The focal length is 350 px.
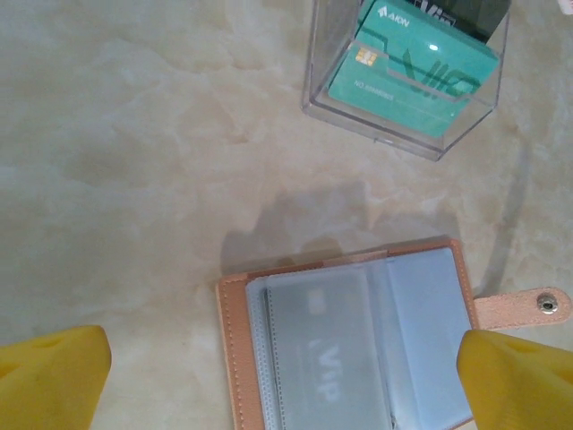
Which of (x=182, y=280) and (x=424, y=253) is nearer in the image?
(x=182, y=280)

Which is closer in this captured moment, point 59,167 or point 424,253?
point 59,167

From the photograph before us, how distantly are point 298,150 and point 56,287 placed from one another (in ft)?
0.440

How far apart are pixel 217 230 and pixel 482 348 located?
0.399 feet

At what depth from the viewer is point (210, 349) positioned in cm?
16.0

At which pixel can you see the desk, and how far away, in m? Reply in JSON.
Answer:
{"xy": [134, 133], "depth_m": 0.166}

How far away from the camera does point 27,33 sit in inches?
6.17

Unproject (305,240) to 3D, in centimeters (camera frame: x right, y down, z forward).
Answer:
(1.4, 1.2, 19.0)

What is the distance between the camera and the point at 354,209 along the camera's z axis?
20.6cm

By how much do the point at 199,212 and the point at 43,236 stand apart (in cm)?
6.5

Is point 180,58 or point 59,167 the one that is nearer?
point 59,167

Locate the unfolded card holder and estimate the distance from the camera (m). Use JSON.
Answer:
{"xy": [235, 359], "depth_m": 0.160}

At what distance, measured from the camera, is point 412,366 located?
18.5cm

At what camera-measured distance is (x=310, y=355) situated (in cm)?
16.7

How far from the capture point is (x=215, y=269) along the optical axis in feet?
0.552

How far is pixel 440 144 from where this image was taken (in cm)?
23.6

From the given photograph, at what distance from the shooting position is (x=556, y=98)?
0.320 m

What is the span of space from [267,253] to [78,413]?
4.33 inches

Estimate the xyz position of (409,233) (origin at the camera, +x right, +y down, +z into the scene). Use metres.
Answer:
(0.080, 0.010, 0.219)
